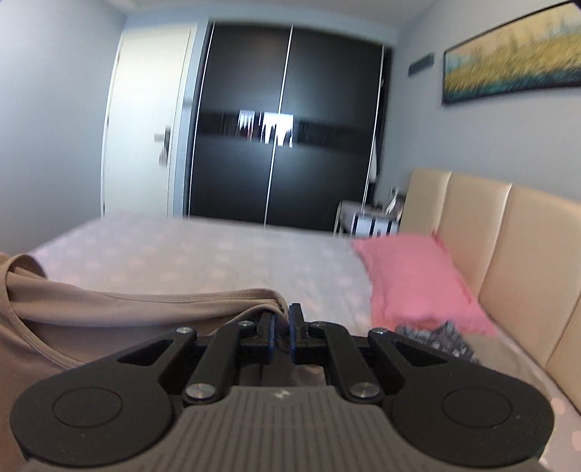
Range to pixel (223, 137)?

The distance from the camera to pixel (223, 137) is 2.41 m.

Tell me the distance from the viewpoint to pixel (121, 65).

The z-distance from the camera to pixel (121, 65) is 2.06 m.

whats closer to the camera pixel (60, 146) or pixel (404, 64)

Comparing how far pixel (60, 146) and pixel (404, 64) are from the camera, the nearer is pixel (60, 146).

Please compute the straight-line distance between pixel (60, 146) and pixel (404, 64).

The direct distance between pixel (60, 146) and pixel (404, 64) works out to 3.05 m.

How far does pixel (336, 68) lie from the point of view of this shot?

Pixel (336, 68) is at a depth of 2.29 m.

Would pixel (357, 68) be more than 5 m from the camera in this shot?

No.

What's the range from the camera to pixel (280, 167)?

From the viewpoint of this photo, pixel (280, 167) is 2.53 m away.

